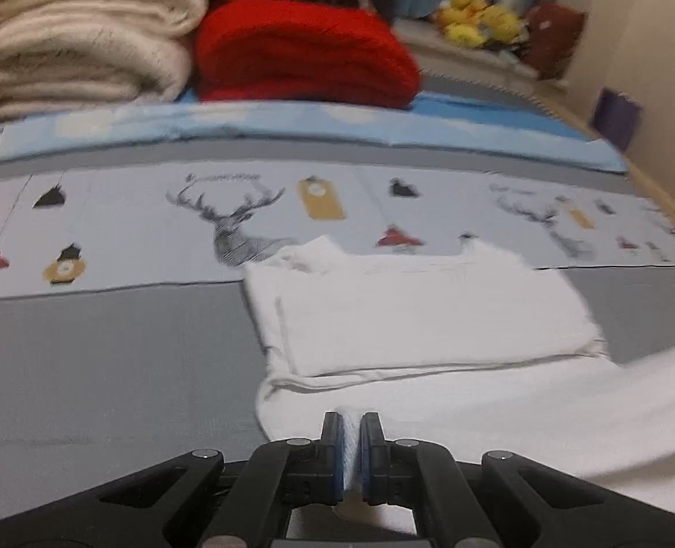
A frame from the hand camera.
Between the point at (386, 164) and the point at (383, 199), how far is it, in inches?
~6.0 in.
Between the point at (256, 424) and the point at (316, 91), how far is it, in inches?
~35.0 in.
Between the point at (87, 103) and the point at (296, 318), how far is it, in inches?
~31.1 in.
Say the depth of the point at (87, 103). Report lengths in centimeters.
~83.5 cm.
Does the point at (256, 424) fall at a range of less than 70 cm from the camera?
Yes.
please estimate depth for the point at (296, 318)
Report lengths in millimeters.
~499 mm.
